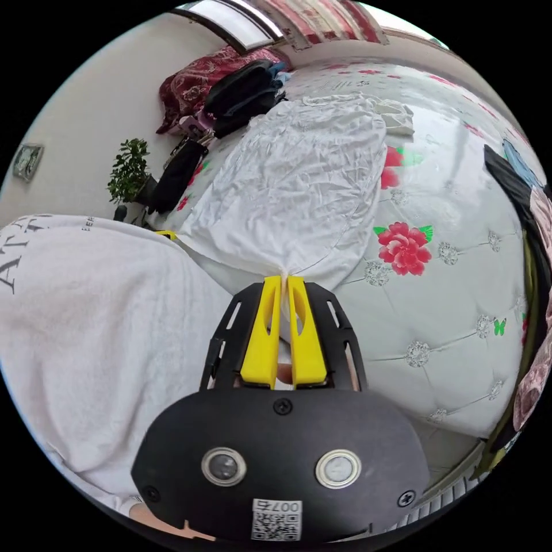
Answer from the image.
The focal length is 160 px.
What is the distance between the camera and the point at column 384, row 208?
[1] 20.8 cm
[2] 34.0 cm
1
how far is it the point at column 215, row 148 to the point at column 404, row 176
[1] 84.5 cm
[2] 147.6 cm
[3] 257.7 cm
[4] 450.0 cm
1
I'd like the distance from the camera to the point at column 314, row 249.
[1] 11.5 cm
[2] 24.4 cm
2
